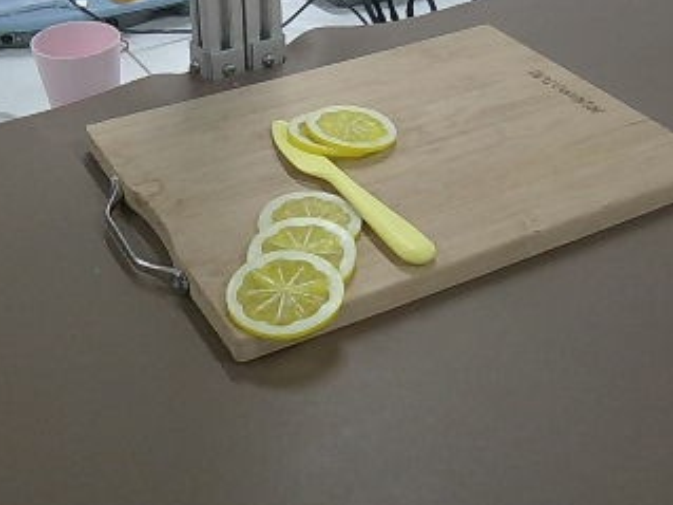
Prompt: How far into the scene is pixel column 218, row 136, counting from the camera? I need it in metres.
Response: 0.617 metres.

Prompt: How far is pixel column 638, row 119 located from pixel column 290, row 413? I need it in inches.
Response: 12.9 inches.

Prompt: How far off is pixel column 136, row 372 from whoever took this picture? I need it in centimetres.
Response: 47.5 centimetres.

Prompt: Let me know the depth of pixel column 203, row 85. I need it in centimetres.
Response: 69.5 centimetres.

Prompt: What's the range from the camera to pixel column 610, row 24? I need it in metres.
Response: 0.800 metres.

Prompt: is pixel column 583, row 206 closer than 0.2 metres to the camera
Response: No.

